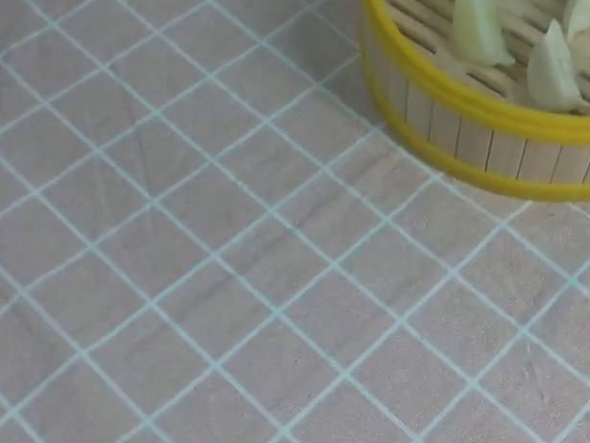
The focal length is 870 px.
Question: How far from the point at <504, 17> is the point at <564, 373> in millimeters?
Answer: 220 millimeters.

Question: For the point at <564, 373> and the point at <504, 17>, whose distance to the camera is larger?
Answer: The point at <504, 17>.

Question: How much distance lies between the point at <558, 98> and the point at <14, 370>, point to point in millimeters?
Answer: 311 millimeters.

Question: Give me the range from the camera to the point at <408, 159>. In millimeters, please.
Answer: 503 millimeters.

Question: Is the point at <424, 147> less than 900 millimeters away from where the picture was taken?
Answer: Yes.

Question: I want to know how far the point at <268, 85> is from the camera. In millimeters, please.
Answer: 543 millimeters.

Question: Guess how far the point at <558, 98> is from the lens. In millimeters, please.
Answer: 463 millimeters.

